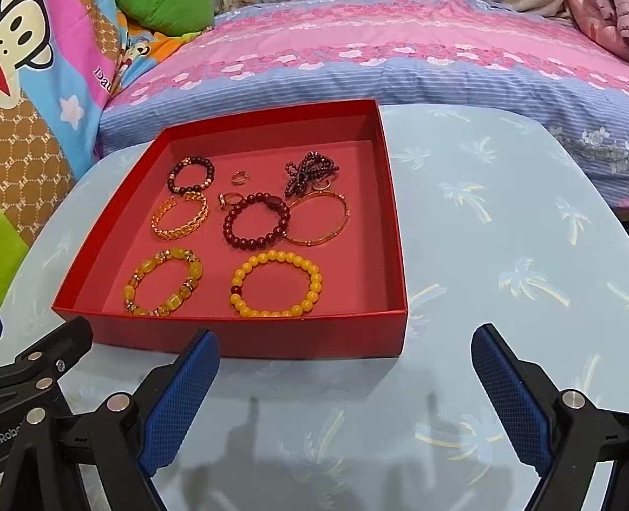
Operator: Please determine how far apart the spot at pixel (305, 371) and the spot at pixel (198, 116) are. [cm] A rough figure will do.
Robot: Around 42 centimeters.
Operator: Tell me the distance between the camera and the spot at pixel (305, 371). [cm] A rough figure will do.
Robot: Around 19 centimeters.
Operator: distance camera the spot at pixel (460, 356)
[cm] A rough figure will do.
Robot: Around 18 centimeters.
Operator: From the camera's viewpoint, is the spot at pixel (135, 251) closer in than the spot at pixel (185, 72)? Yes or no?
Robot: Yes.
